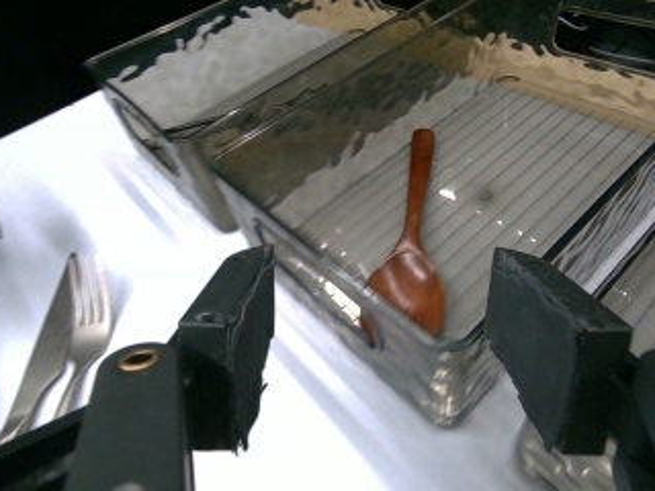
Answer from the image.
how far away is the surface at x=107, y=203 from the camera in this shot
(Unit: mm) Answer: Its depth is about 341 mm.
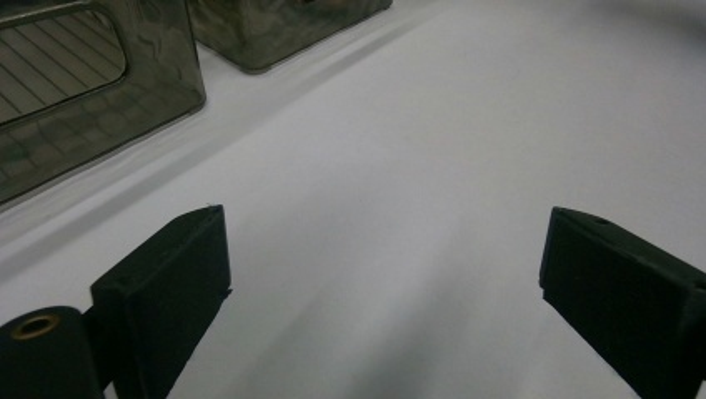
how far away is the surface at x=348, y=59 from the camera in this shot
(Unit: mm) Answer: Its depth is about 239 mm.
